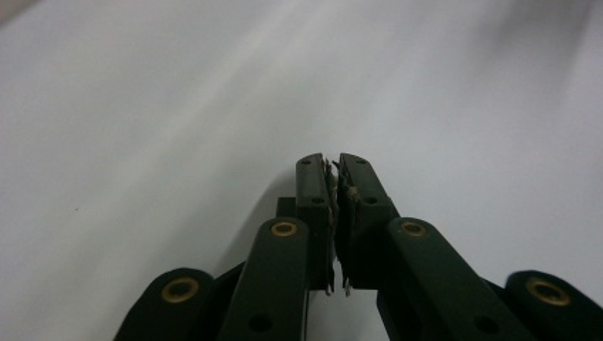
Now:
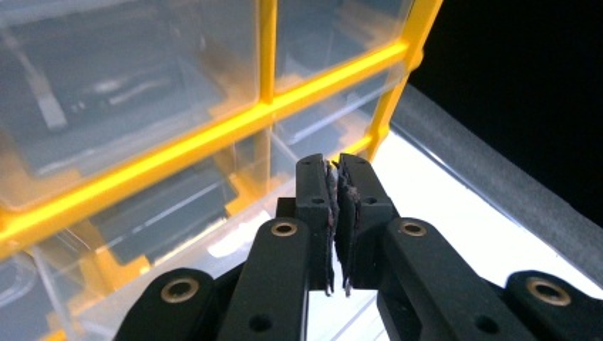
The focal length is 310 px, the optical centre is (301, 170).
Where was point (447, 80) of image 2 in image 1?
out of view
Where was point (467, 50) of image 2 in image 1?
out of view
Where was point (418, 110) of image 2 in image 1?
out of view
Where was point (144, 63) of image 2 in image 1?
out of view
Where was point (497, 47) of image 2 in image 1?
out of view
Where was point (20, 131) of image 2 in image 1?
out of view
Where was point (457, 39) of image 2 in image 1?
out of view
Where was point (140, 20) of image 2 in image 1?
out of view
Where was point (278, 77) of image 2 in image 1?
out of view
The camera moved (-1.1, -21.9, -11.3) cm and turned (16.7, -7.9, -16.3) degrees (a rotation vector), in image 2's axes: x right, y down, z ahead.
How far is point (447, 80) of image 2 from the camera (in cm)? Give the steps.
Match in image 1: out of view, so can't triangulate
Estimated depth: about 124.9 cm
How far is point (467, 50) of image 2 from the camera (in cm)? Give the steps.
Match in image 1: out of view, so can't triangulate
Estimated depth: about 112.3 cm
